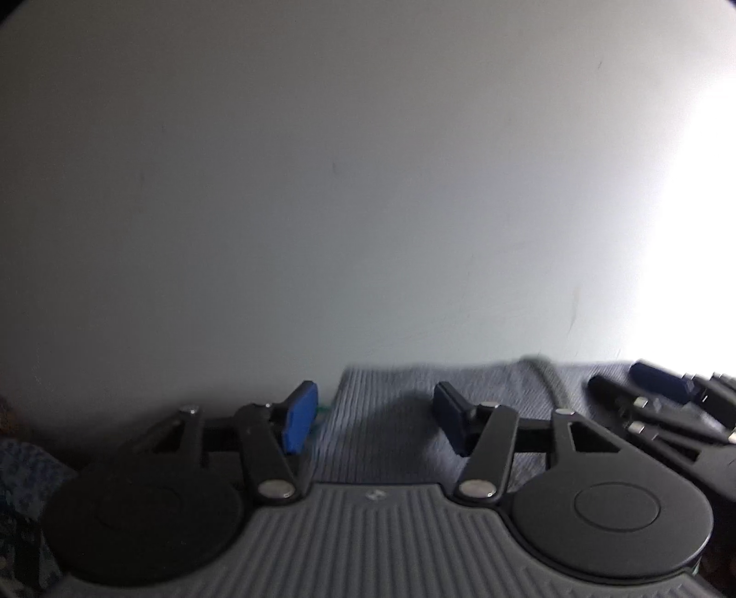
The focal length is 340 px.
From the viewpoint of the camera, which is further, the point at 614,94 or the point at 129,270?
the point at 129,270

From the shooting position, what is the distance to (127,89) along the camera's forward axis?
0.159m

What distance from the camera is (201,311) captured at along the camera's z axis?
0.831 feet

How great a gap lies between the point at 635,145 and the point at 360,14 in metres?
0.228

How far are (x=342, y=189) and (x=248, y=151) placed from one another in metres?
0.069

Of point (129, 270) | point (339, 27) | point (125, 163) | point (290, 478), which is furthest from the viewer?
point (129, 270)

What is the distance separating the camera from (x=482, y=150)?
0.202 metres

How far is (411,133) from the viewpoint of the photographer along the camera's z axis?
19.7 centimetres

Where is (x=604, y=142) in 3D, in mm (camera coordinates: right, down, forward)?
(171, -124, 195)

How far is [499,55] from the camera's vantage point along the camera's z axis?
168mm

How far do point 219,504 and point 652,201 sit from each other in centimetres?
34.2

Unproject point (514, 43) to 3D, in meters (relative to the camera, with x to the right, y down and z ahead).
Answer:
(0.090, -0.174, 0.163)

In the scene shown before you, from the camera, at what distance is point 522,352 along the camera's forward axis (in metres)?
0.286

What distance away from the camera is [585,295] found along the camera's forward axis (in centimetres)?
26.0

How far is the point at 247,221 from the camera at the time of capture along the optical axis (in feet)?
0.723

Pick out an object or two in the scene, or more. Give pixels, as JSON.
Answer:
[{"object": "dark patterned cloth", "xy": [24, 483]}, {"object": "sweater", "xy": [392, 414]}]

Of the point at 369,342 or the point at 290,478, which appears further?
the point at 369,342

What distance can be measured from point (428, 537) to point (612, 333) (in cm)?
32.4
